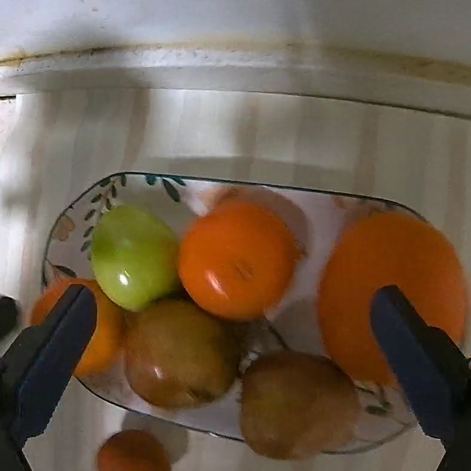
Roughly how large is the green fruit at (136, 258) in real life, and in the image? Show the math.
Actual size ≈ 5.7 cm
Opposite edges: (109, 210), (159, 297)
Apparent size = √((159 - 109)² + (297 - 210)²) = 100 px
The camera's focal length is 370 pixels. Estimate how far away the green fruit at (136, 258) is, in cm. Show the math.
Depth = focal length · actual size / apparent size = 370 · 5.7 / 100 = 21.1 cm
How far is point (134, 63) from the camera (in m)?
0.23
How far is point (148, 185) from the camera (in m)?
0.23
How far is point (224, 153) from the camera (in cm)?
24.7
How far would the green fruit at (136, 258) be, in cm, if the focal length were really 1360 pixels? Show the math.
Depth = focal length · actual size / apparent size = 1360 · 5.7 / 100 = 77.5 cm
